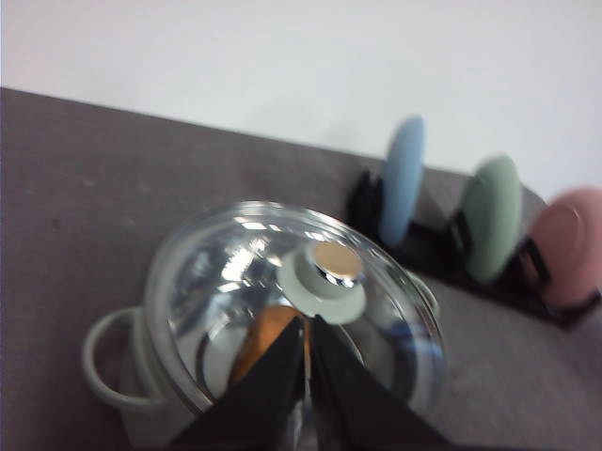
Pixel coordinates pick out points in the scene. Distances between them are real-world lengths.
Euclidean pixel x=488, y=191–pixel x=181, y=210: 17.6 in
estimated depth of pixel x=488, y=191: 25.2 in
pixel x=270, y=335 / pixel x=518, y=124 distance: 36.2 in
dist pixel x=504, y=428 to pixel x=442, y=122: 25.6 in
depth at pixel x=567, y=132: 43.5 in
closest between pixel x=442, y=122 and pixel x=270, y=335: Pixel x=270, y=335
